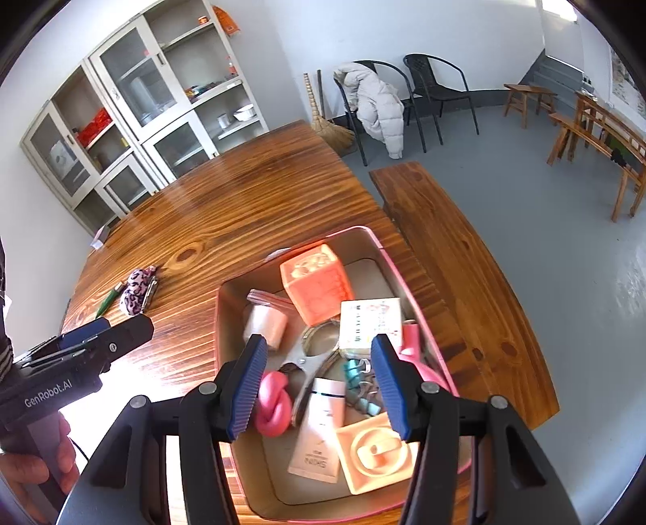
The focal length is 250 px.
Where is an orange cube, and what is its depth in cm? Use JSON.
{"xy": [317, 282], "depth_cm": 22.0}
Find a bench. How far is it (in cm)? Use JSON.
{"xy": [460, 263], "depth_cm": 57.6}
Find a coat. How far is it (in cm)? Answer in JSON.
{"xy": [379, 105], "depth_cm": 132.1}
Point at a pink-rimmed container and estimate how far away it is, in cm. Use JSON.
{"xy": [369, 277], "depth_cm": 27.7}
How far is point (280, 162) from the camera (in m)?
0.511
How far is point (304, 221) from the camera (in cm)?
36.8
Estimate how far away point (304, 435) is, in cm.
18.4
